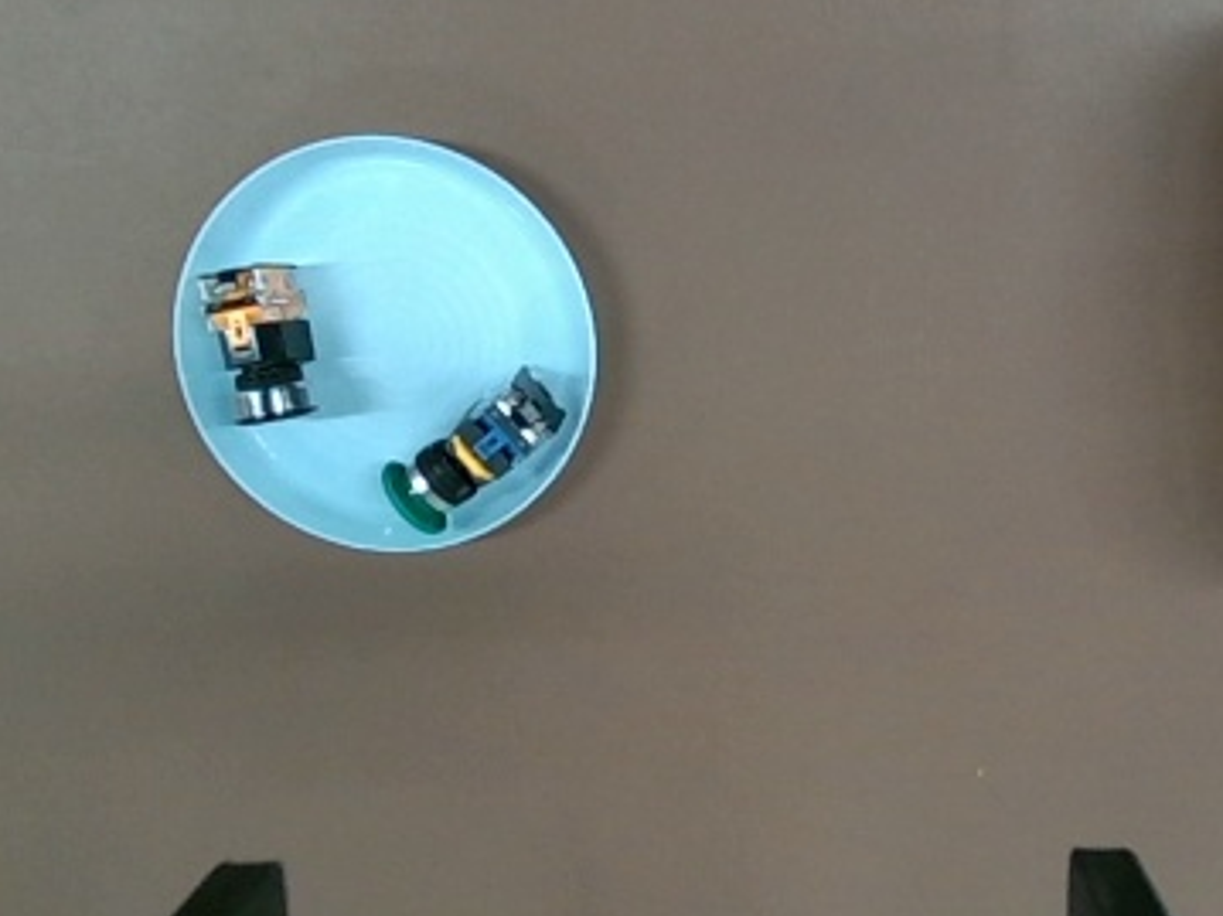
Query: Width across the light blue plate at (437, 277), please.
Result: approximately 18.5 centimeters
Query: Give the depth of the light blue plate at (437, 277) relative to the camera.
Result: approximately 58.1 centimeters
